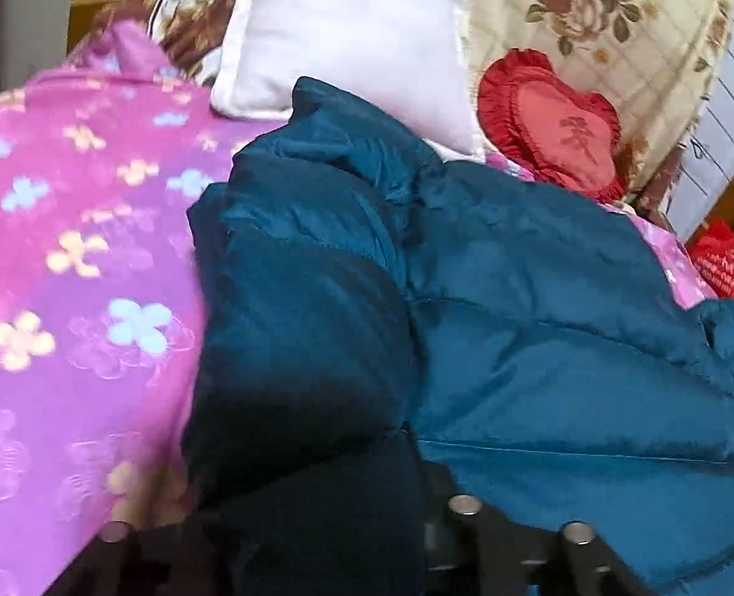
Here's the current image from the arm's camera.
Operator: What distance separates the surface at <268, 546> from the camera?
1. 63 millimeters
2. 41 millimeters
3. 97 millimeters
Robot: 1
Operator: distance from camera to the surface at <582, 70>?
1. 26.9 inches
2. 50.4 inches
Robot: 1
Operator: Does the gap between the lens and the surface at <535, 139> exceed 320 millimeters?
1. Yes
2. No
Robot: 1
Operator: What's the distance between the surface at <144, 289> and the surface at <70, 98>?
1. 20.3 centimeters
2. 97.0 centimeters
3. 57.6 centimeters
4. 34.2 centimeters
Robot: 4
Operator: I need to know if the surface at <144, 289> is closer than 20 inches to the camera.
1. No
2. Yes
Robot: 2
